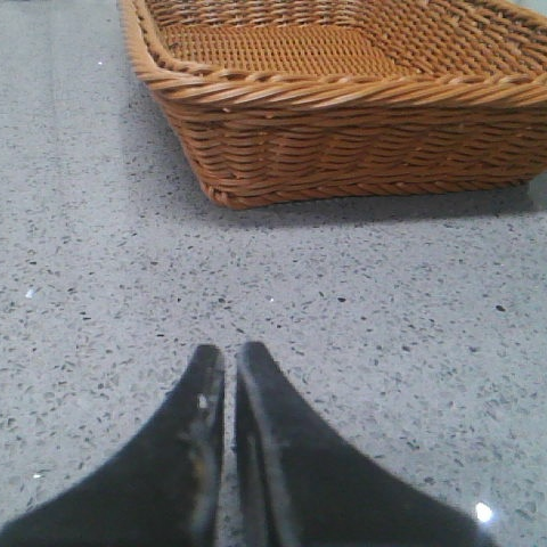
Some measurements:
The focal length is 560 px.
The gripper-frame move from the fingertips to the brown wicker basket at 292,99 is 25 mm right, 52 mm up and 109 mm forward.
